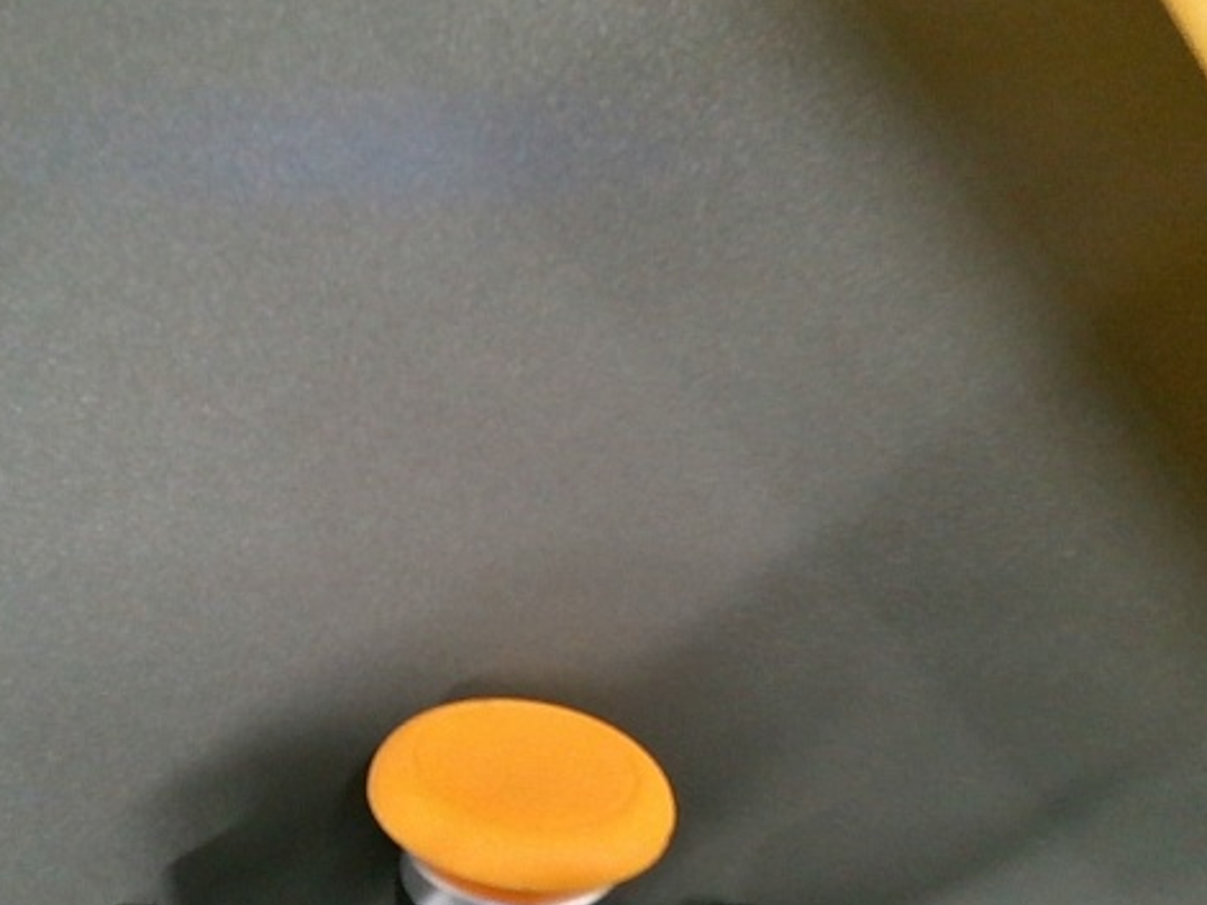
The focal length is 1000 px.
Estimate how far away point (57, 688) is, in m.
0.14
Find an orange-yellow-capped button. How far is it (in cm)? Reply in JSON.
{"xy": [521, 798], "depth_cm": 12.2}
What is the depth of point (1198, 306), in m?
0.13
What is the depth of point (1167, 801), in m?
0.15
